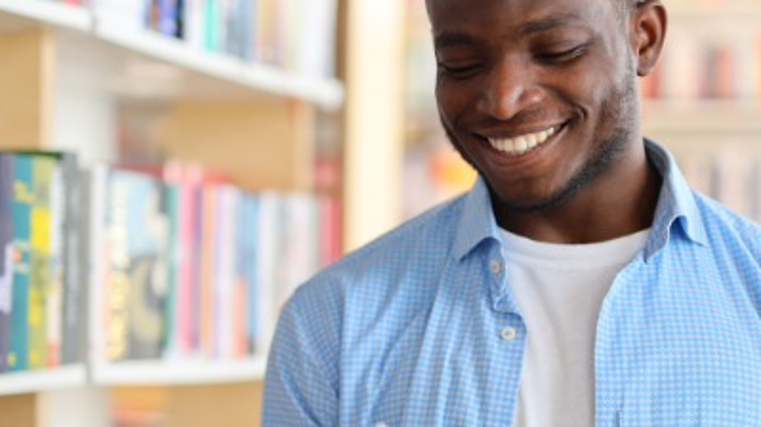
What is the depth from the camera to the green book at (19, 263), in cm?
154.1
